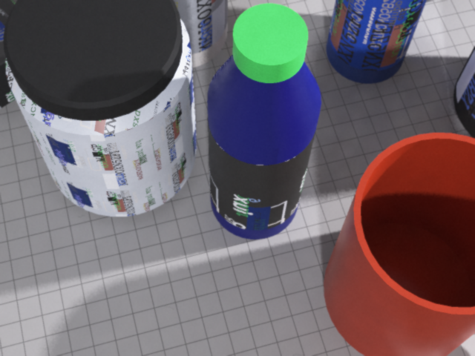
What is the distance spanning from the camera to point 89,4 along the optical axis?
0.358 metres

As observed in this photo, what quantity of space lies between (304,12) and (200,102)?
0.098 metres

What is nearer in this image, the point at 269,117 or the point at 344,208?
the point at 269,117

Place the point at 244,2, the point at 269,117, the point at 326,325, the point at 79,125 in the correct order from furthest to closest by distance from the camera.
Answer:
the point at 244,2
the point at 326,325
the point at 79,125
the point at 269,117

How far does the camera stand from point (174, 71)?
35.5 centimetres

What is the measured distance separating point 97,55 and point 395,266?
0.672 ft

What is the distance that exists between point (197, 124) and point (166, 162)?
0.075m

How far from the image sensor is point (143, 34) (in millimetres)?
351

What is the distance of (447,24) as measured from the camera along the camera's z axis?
510 millimetres

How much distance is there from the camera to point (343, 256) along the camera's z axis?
1.191ft

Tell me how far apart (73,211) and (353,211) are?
0.186 meters

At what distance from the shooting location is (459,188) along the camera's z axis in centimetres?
38.7

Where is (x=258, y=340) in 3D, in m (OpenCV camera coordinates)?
(0.012, 0.089, 0.417)

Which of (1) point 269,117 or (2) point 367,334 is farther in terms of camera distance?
(2) point 367,334

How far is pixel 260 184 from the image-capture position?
14.67 inches

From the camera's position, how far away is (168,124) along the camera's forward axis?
1.224 ft

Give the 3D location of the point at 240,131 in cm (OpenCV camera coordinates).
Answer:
(0.1, -2.0, 33.6)

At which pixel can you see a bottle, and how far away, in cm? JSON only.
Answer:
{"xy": [261, 123], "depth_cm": 32.9}
